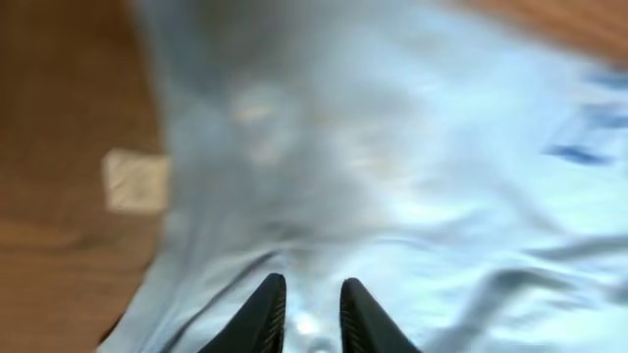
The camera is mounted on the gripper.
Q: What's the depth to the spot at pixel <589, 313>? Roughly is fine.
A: 22 cm.
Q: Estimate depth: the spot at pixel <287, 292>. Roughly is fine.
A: 18 cm.
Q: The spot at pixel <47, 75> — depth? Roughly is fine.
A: 11 cm.
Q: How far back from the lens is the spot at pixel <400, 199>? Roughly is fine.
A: 15 cm.
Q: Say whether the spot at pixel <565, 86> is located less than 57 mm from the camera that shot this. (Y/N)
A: N.
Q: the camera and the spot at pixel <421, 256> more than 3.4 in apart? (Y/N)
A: Y.
